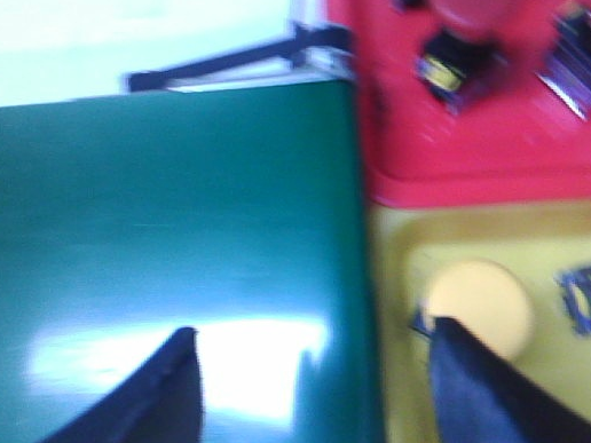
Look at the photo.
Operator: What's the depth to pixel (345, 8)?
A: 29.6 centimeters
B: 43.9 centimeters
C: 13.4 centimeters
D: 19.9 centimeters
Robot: A: 29.6 centimeters
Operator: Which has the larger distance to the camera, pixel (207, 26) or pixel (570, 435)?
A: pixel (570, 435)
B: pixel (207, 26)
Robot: B: pixel (207, 26)
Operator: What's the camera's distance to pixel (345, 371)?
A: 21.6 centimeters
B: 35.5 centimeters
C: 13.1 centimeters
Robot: A: 21.6 centimeters
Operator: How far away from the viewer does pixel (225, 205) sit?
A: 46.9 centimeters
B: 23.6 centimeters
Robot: B: 23.6 centimeters
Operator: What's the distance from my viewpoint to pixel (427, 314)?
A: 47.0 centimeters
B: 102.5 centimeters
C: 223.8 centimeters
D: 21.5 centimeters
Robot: D: 21.5 centimeters
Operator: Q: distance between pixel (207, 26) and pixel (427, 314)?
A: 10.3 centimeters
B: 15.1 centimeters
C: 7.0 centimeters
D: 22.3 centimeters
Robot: D: 22.3 centimeters
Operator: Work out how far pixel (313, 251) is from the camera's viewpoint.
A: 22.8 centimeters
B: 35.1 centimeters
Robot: A: 22.8 centimeters
